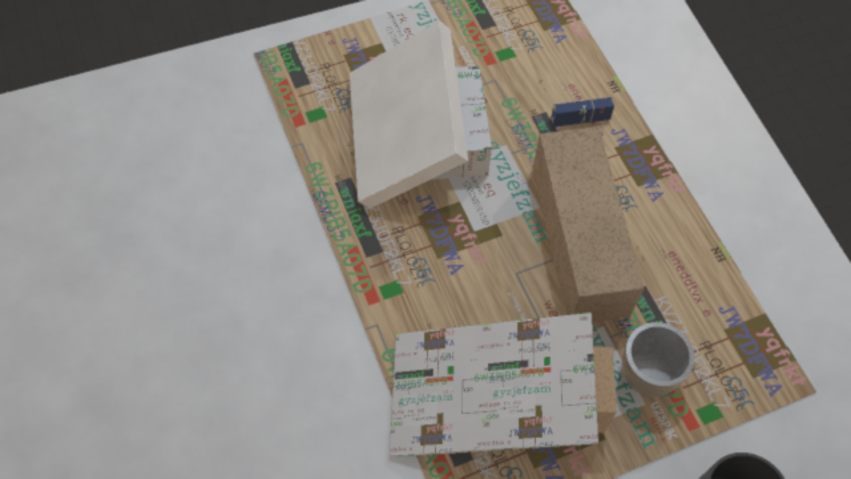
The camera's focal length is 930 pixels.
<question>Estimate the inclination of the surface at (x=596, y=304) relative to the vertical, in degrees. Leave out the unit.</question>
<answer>0</answer>
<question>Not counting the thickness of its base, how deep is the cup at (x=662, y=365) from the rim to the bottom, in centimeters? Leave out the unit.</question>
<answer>5.0</answer>
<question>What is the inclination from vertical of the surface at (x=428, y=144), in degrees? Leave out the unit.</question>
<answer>52</answer>
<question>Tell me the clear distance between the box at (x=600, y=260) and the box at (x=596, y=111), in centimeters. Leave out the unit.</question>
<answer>5.4</answer>
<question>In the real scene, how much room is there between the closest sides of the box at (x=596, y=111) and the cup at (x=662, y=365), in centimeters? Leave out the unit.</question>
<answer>28.1</answer>
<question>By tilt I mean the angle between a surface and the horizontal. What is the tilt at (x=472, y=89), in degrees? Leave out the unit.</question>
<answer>0</answer>
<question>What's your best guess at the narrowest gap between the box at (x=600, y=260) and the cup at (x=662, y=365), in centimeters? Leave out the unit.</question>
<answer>3.0</answer>
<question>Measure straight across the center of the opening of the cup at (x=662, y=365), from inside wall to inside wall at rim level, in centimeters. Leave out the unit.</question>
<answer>5.7</answer>
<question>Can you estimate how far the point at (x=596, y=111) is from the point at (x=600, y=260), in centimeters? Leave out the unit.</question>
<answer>22.6</answer>
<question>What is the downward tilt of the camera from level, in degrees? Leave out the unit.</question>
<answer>62</answer>
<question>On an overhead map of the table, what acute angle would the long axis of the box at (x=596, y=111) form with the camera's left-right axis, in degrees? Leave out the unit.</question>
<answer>9</answer>
